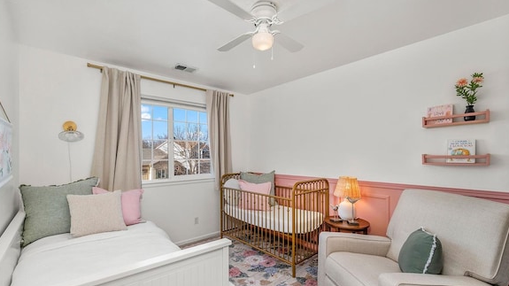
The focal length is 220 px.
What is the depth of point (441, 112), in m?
2.082
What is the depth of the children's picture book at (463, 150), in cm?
195.5
